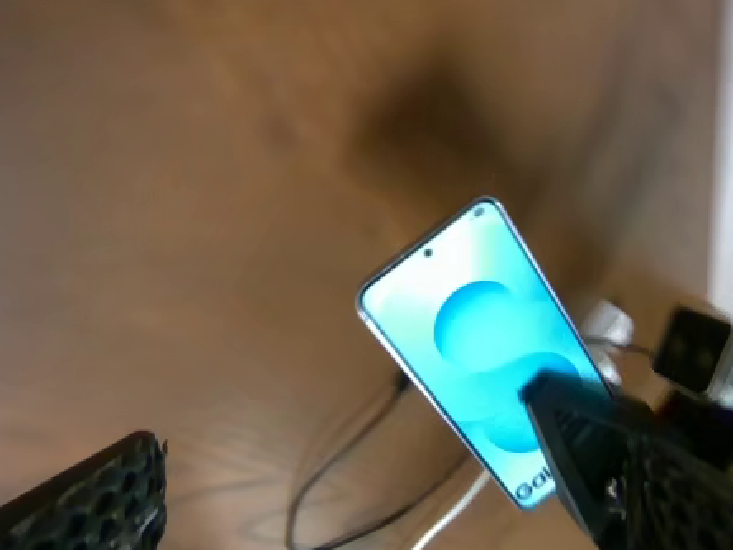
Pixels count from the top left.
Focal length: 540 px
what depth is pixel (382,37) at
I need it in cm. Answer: Pixel (382,37) sits 25 cm from the camera.
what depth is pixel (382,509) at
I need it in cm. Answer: Pixel (382,509) sits 55 cm from the camera.
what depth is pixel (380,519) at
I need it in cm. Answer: Pixel (380,519) sits 56 cm from the camera.
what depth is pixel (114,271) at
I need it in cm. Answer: Pixel (114,271) sits 24 cm from the camera.
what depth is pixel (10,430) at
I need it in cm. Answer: Pixel (10,430) sits 25 cm from the camera.
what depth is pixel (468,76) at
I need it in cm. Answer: Pixel (468,76) sits 30 cm from the camera.
